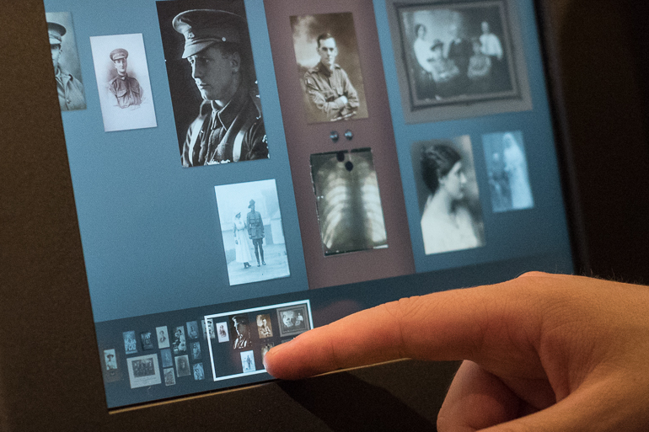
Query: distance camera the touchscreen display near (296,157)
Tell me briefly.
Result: 33.6in from the camera.
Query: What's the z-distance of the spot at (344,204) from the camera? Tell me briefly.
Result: Roughly 34.0in.
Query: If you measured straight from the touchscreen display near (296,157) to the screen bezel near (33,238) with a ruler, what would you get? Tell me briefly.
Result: Looks like 5.1in.
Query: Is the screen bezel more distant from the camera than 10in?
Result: yes
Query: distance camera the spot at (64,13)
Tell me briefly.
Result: 31.9in from the camera.
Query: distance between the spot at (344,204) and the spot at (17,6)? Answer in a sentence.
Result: I get 6.7in.
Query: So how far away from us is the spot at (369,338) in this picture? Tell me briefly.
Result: Around 32.0in.
